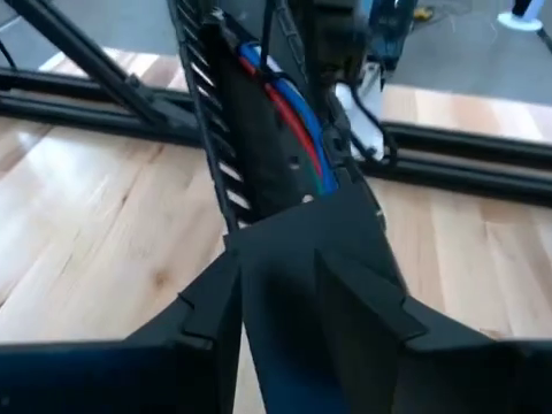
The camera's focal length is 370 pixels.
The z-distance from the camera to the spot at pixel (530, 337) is 27.5 cm.
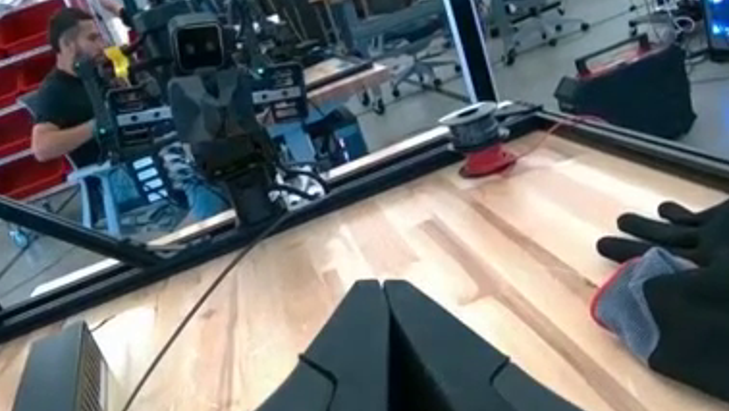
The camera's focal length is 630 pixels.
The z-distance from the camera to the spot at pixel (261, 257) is 70.7 cm.
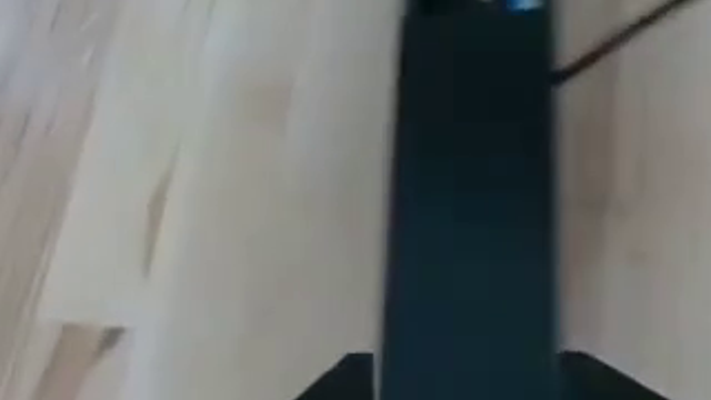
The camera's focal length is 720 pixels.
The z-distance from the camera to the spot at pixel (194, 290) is 27.6 cm.
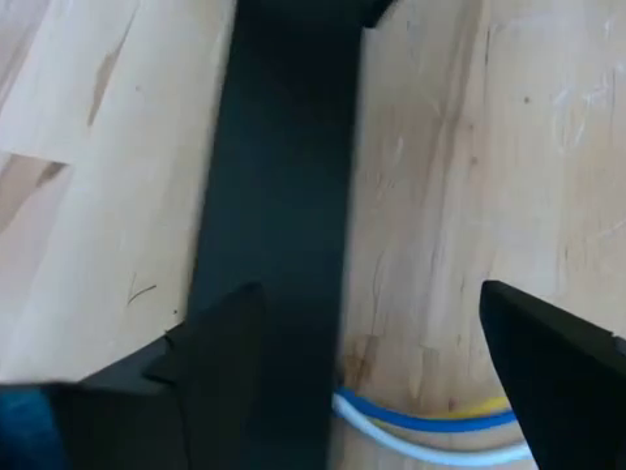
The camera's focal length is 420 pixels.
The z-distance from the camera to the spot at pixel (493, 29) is 21.0 cm.
